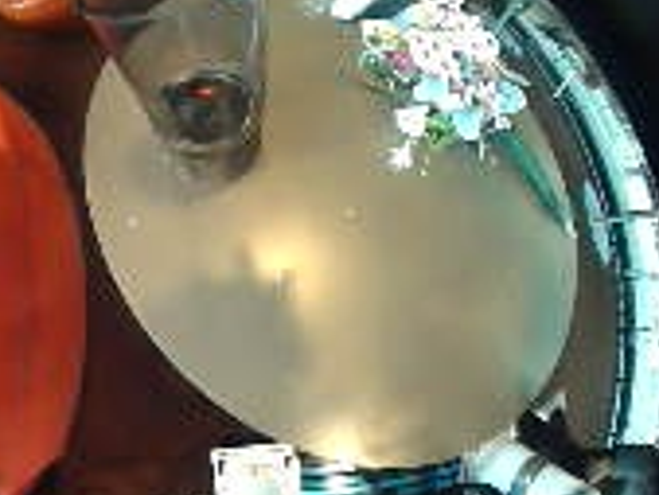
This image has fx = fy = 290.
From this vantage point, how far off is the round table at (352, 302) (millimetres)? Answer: approximately 384 mm
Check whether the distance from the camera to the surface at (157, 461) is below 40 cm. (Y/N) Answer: N
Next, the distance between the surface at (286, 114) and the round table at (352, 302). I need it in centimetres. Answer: approximately 25.7 cm
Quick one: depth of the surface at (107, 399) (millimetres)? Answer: approximately 774 mm
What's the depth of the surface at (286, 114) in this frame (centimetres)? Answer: approximately 41.5 cm
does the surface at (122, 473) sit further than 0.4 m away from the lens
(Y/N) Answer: Y
